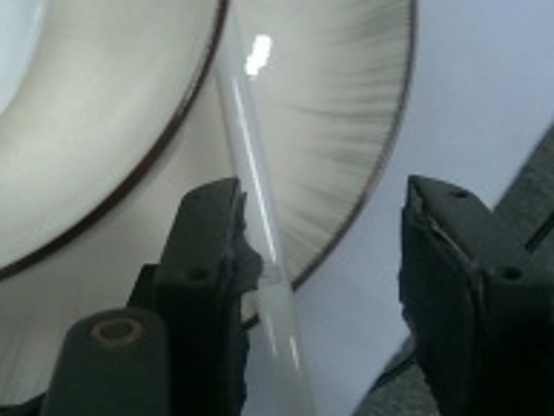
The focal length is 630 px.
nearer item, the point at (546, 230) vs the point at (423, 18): the point at (423, 18)
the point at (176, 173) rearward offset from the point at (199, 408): 77 mm
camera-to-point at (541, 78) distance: 177 mm
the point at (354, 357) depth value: 166 mm
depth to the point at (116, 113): 146 mm
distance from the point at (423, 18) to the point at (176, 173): 82 mm
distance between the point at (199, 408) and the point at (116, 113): 87 mm
